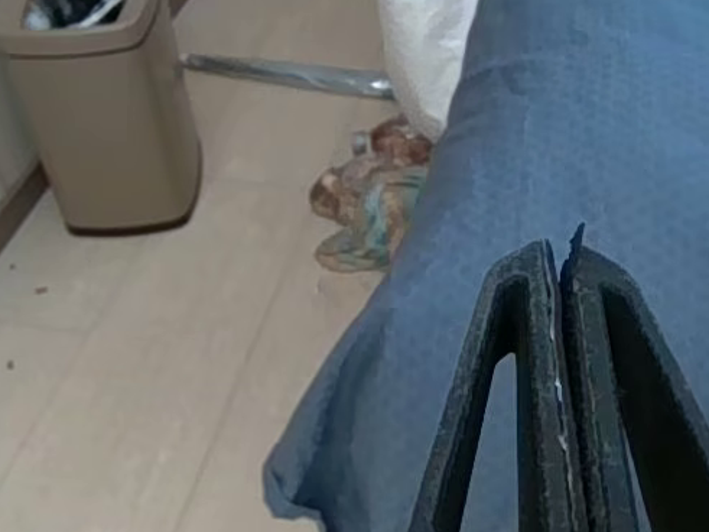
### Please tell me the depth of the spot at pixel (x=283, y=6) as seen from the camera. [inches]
About 60.3 in

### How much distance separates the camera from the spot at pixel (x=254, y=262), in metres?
About 1.121 m

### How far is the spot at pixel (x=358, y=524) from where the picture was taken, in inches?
About 17.0 in

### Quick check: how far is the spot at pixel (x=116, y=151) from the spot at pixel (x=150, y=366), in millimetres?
About 261 mm

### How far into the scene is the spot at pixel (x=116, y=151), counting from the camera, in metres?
About 1.115 m

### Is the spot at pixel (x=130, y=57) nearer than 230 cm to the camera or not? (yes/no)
Yes

